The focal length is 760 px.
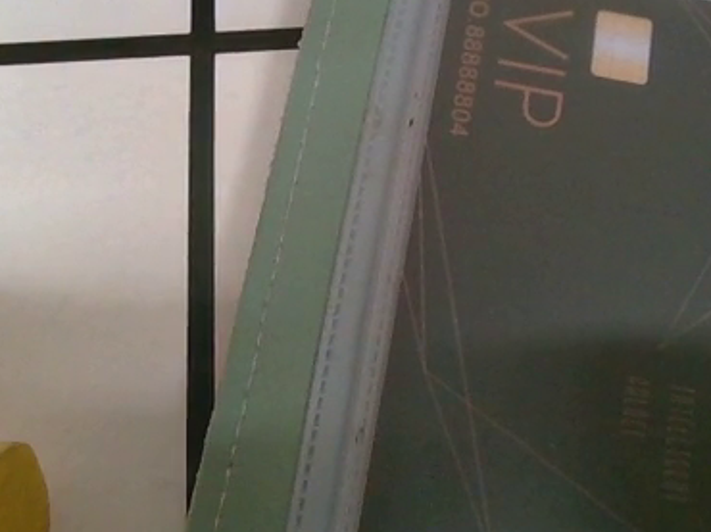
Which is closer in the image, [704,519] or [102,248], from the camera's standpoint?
[704,519]

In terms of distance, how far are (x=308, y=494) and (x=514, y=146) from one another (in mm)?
54

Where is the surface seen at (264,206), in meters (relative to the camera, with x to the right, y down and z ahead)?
(-0.013, -0.009, 0.109)

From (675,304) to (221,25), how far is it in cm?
8.2

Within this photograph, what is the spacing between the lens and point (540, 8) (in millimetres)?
110

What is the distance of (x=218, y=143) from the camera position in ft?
0.387

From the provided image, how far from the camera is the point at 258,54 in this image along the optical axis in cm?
12.1

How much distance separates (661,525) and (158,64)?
0.099 meters

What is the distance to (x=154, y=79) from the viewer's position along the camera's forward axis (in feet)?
0.396

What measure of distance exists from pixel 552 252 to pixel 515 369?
0.055 feet

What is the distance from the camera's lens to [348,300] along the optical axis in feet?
0.337

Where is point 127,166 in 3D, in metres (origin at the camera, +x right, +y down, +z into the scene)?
(-0.035, -0.015, 0.118)

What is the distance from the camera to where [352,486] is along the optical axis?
0.097 meters

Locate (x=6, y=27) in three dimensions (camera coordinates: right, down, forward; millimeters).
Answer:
(-56, -39, 124)

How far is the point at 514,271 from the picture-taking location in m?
0.102

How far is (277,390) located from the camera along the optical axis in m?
0.101

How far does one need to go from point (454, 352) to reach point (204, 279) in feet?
0.126

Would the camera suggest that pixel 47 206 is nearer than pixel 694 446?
No

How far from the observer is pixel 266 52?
121 mm
